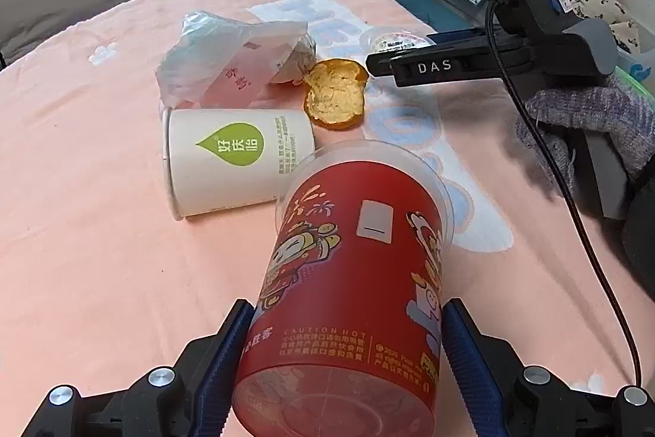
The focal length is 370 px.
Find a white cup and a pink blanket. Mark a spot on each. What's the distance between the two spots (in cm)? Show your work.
White cup: pixel (223, 158), depth ≈ 17.9 cm
Pink blanket: pixel (42, 263), depth ≈ 19.7 cm
Difference across the image ≈ 17.2 cm
Depth difference = 19.7 − 17.9 = 1.8 cm
Total distance = √(difference across the image² + depth difference²) = √(17.2² + 1.8²) = 17.3 cm
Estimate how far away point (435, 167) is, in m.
0.257
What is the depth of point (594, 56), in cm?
14.4
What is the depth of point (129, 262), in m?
0.205
